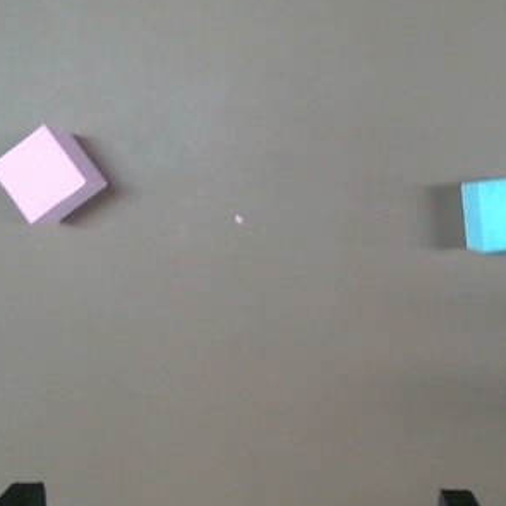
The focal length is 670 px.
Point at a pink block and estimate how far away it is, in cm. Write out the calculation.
Location: (48, 177)
Endpoints: (14, 200), (83, 149)
Span in the image = √((83 - 14)² + (200 - 149)²) = 86 px
Real span ≈ 7.4 cm
Depth = focal length × real span / span in the image = 670 × 7.4 / 86 = 57.7 cm
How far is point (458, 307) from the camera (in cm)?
62.0
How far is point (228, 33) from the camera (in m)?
0.603
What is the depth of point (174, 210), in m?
0.620
